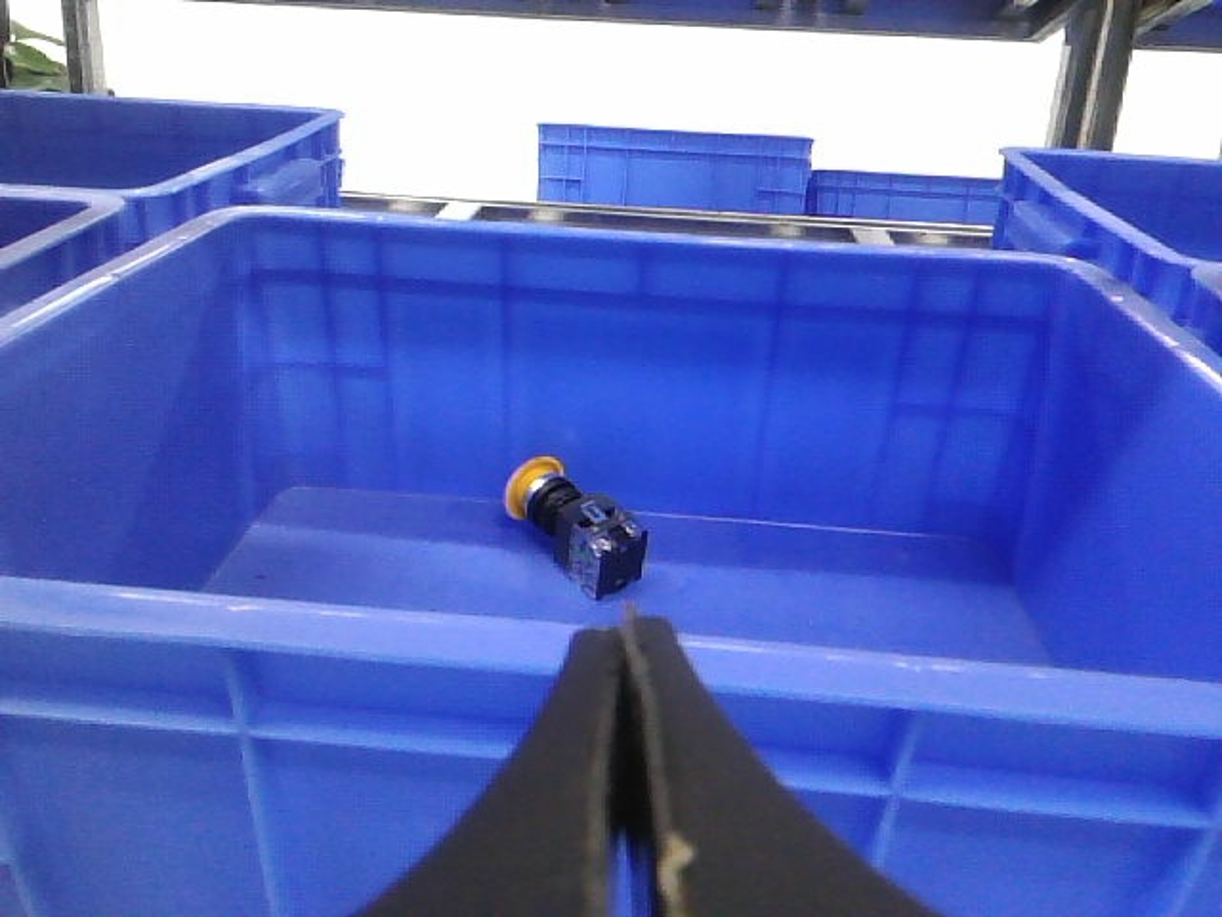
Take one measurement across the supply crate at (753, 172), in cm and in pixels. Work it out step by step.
Actual span ~ 41.9 cm
Edges: (539, 161), (806, 176)
Span in the image = sqrt((806 - 539)**2 + (176 - 161)**2) = 267 px
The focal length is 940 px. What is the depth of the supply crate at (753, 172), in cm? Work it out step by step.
Depth = focal length * actual span / span in the image = 940 * 41.9 / 267 = 147.5 cm
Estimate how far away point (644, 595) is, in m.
0.466
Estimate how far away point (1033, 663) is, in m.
0.429
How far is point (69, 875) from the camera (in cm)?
23.2
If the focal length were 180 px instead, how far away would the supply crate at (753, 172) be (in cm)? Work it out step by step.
Depth = focal length * actual span / span in the image = 180 * 41.9 / 267 = 28.2 cm
